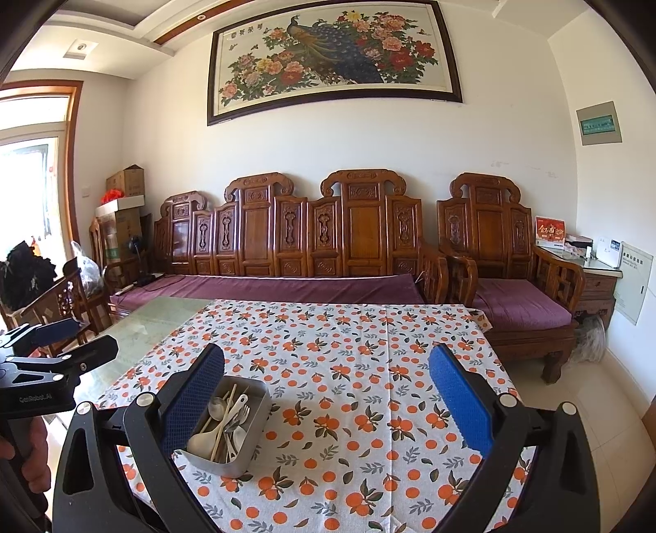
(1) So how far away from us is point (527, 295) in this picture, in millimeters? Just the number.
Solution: 1007
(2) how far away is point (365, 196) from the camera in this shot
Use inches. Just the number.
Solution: 57.7
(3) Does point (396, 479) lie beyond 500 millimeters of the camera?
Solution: no
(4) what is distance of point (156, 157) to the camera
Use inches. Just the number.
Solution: 66.8
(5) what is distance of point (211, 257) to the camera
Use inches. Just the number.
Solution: 67.7
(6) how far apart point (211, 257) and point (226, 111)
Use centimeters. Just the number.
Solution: 111.4
